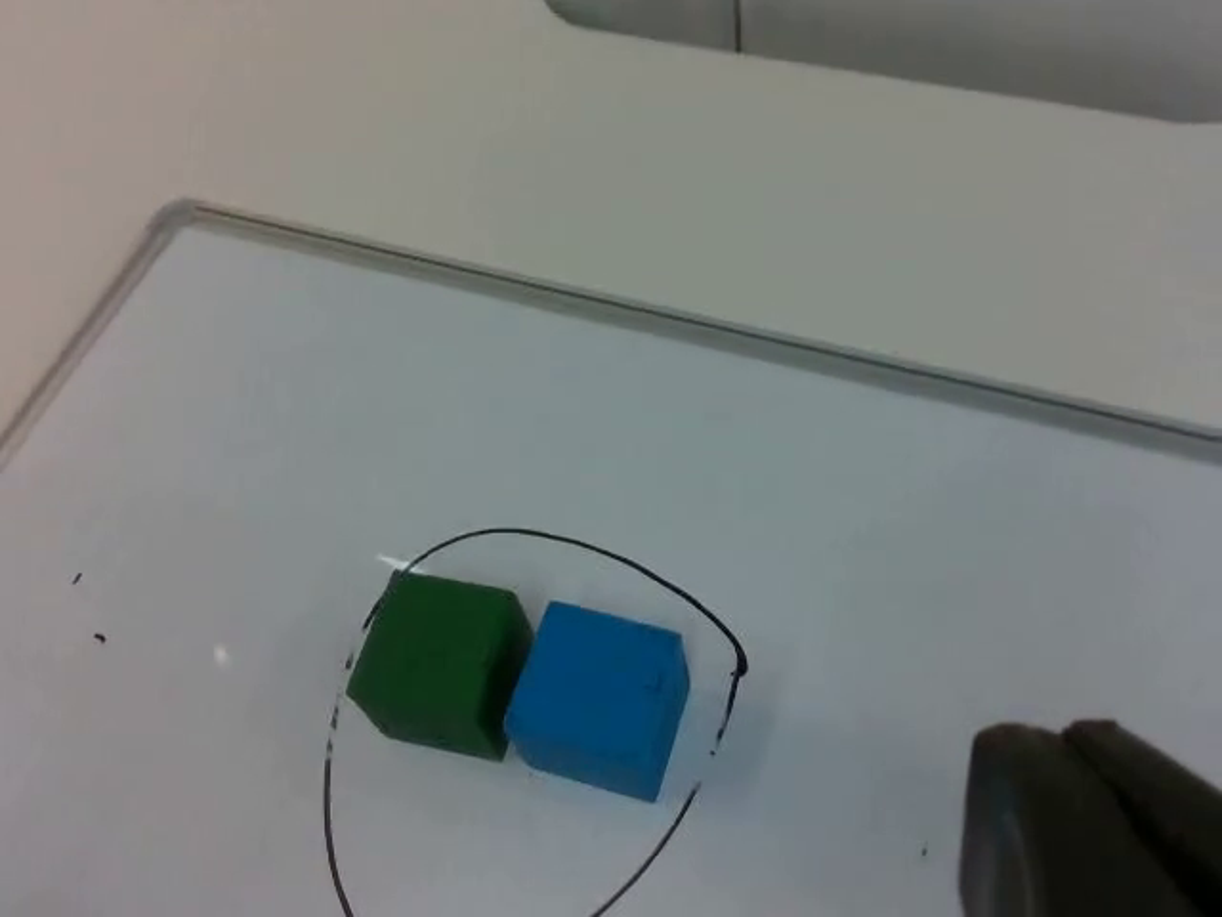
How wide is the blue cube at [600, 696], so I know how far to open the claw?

2.3 inches

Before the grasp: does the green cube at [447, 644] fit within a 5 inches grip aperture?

Yes

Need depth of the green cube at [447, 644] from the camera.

16.2 inches

